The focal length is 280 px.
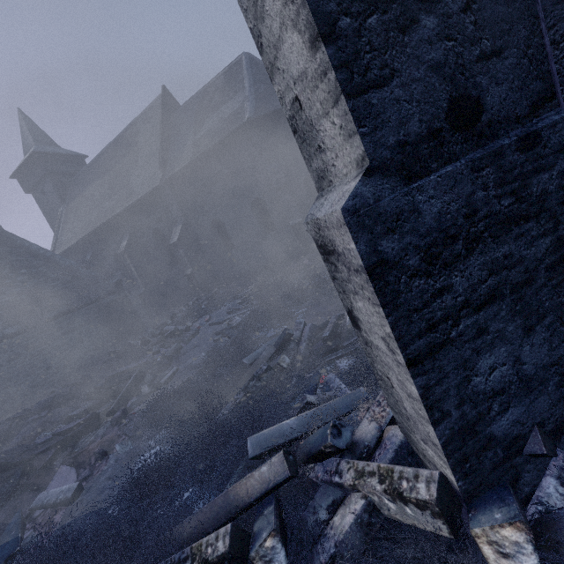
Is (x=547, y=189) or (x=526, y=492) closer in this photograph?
(x=547, y=189)

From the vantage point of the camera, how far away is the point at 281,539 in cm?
176

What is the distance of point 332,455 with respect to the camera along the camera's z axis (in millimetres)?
2229

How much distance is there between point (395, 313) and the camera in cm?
132

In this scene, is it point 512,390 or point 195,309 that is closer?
point 512,390

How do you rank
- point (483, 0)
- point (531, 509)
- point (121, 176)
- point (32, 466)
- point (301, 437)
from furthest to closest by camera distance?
point (121, 176) → point (32, 466) → point (301, 437) → point (531, 509) → point (483, 0)

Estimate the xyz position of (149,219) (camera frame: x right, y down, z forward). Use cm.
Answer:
(-808, -379, 1719)

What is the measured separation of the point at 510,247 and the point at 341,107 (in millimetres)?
1092

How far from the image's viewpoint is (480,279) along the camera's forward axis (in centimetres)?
141

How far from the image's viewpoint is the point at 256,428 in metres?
3.30

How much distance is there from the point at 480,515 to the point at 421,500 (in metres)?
0.27

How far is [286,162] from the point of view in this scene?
13992mm

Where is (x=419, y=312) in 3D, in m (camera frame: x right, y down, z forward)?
(0.66, 0.15, 1.35)

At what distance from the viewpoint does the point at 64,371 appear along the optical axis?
447 inches

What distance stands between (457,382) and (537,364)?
52 centimetres

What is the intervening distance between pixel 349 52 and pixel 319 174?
1.94 ft

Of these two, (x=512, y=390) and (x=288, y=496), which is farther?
(x=288, y=496)

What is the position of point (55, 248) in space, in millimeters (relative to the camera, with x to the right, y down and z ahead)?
(-17665, -2641, 21953)

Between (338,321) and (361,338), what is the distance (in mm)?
3401

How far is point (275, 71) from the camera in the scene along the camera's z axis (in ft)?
5.20

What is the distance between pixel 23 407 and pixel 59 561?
34.1 ft

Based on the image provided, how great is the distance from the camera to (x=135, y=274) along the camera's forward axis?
17.6 meters

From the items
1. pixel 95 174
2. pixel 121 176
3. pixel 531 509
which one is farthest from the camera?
pixel 95 174
